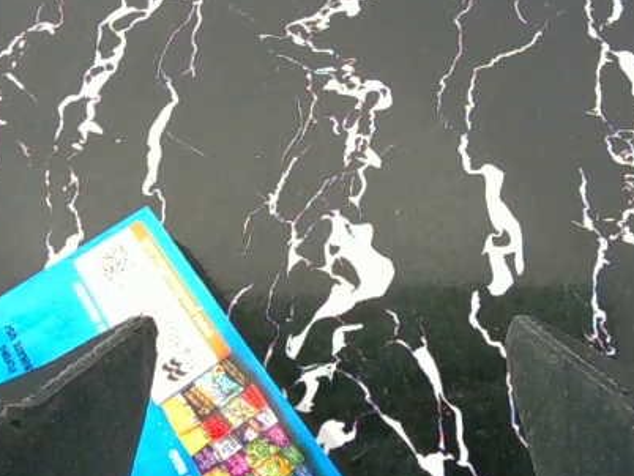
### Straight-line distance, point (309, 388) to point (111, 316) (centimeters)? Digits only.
7.2

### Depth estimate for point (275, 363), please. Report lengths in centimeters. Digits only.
21.6

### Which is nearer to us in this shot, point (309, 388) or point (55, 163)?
point (309, 388)

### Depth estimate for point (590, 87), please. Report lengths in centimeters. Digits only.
23.8

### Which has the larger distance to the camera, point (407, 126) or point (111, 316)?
point (407, 126)

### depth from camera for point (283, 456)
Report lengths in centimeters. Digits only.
17.6

